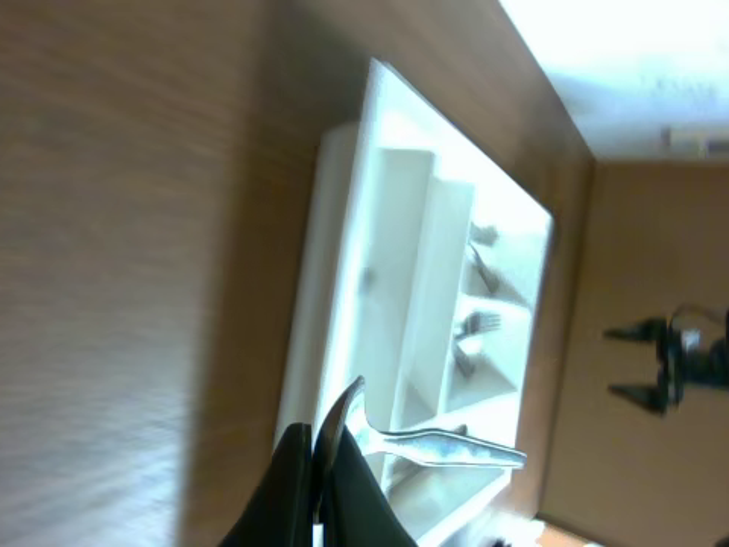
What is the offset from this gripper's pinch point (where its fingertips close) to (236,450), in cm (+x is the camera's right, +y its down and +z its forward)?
(-6.2, 6.4, 17.3)

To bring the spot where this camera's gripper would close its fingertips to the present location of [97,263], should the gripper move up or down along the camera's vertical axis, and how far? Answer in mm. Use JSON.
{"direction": "up", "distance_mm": 38}

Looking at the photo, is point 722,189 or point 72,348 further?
point 722,189

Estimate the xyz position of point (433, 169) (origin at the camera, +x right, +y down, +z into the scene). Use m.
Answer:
(0.046, -0.070, 0.339)

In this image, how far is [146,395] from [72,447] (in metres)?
0.036

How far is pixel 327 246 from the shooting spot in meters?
0.296

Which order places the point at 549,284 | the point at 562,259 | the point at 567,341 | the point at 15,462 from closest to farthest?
the point at 15,462
the point at 549,284
the point at 562,259
the point at 567,341

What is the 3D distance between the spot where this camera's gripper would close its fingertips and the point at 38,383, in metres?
0.135

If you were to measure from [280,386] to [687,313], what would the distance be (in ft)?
3.030

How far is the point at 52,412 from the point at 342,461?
6.15 inches

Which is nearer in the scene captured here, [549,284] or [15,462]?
[15,462]

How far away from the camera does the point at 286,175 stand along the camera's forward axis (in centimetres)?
27.1

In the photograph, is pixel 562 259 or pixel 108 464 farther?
pixel 562 259

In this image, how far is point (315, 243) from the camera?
0.979 ft

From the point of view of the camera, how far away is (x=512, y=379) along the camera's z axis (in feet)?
2.111

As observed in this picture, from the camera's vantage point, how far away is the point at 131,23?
0.602 feet

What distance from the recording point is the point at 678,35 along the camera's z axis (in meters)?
0.558

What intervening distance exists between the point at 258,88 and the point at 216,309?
113 mm

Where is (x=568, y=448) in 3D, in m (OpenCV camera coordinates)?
(0.400, 0.346, 1.005)

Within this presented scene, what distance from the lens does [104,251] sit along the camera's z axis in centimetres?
18.6

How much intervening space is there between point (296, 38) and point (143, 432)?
0.214 metres

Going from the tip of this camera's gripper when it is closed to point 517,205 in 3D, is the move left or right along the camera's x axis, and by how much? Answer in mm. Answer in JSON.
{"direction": "right", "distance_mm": 157}

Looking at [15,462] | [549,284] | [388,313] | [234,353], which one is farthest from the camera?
[549,284]

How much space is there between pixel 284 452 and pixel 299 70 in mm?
238

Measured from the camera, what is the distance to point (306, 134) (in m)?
0.280

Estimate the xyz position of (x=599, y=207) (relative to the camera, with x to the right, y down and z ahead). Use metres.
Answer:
(0.480, -0.136, 1.058)

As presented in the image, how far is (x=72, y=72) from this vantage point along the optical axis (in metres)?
0.167
